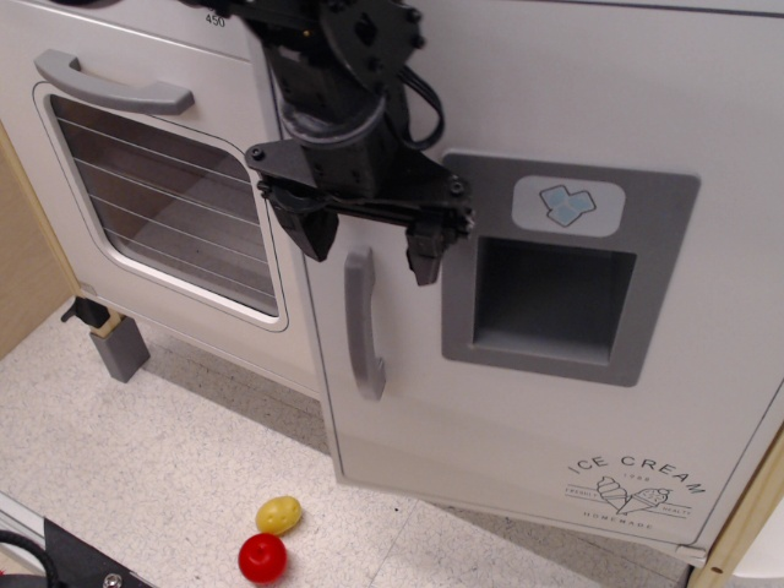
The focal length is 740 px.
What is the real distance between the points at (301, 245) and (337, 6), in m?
0.16
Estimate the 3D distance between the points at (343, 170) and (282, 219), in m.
0.06
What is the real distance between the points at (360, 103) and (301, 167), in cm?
6.2
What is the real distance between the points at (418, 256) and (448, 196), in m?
0.04
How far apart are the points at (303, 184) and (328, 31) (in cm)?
10.2
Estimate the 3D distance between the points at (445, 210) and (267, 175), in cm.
8.4
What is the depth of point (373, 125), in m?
0.27
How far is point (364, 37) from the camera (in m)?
0.25
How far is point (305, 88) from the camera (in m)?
0.26
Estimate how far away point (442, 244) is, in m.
0.33
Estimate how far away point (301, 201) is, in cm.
33.9
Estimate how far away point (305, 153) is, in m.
0.30
